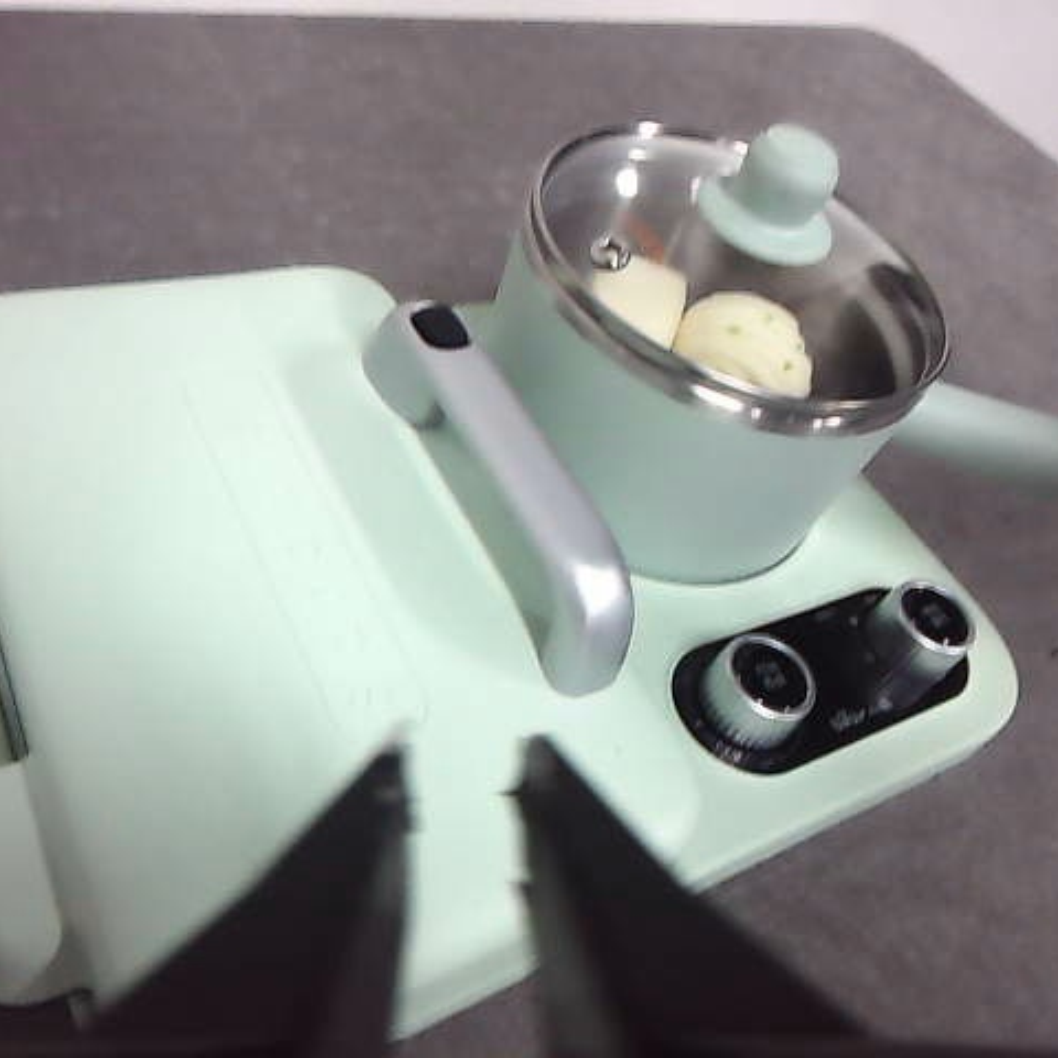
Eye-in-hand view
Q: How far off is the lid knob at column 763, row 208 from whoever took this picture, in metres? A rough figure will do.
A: About 0.34 metres.
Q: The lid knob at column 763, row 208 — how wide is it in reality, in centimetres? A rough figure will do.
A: About 4 centimetres.
